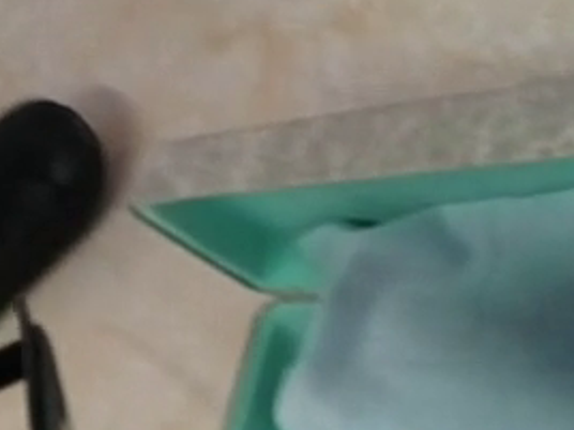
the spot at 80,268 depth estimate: 38 centimetres
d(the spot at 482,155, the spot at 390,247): 6 centimetres
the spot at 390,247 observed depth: 27 centimetres
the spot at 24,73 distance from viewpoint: 46 centimetres
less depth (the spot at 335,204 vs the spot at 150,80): The spot at 335,204
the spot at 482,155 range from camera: 21 centimetres
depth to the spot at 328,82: 36 centimetres
